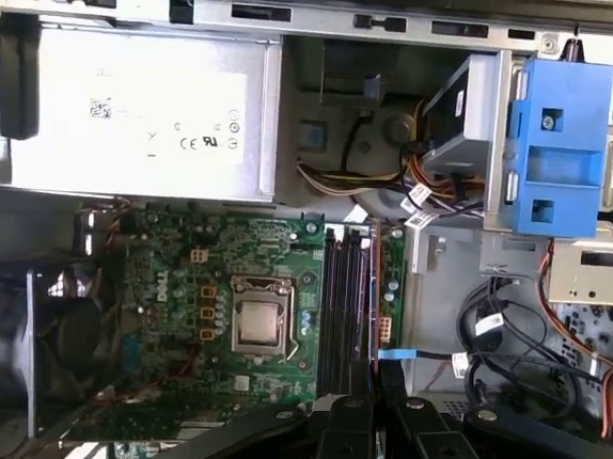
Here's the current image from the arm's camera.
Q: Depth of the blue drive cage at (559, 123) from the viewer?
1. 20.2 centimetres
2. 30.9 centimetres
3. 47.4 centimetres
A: 1
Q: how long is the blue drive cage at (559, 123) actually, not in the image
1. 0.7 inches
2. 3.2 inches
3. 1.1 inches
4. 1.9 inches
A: 2
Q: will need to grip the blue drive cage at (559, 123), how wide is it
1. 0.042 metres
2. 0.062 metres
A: 1
